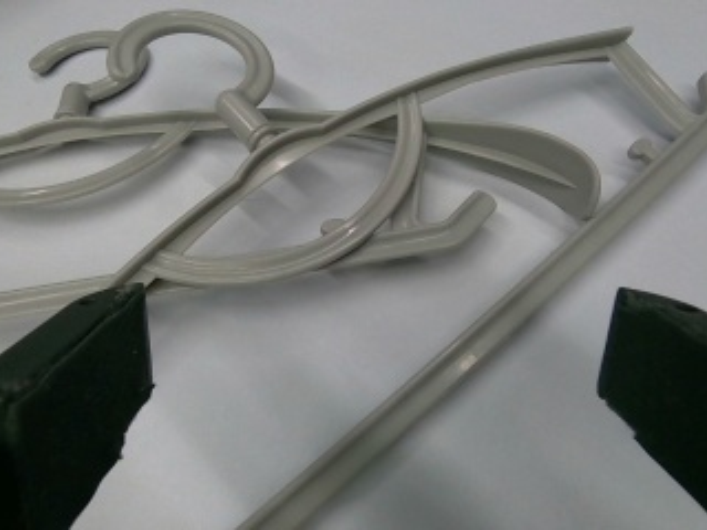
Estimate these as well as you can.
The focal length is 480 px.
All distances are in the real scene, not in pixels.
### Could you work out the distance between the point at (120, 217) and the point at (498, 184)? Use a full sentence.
A straight line from the point at (120, 217) to the point at (498, 184) would be 0.158 metres long.

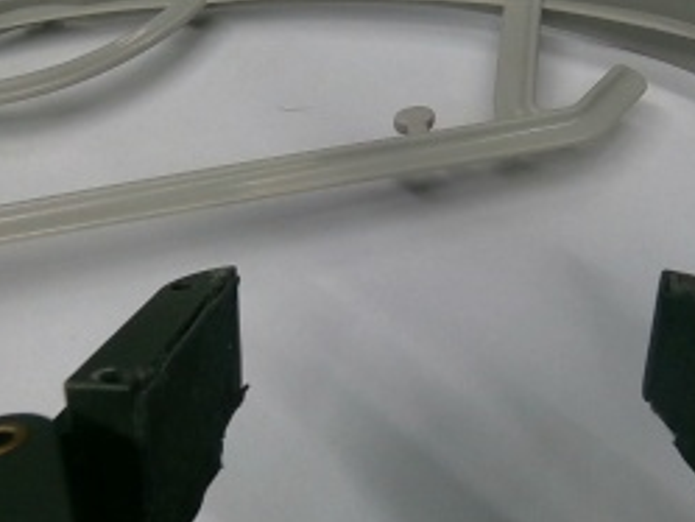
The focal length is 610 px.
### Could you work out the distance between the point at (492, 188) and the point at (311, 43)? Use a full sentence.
A straight line from the point at (492, 188) to the point at (311, 43) would be 0.079 metres long.

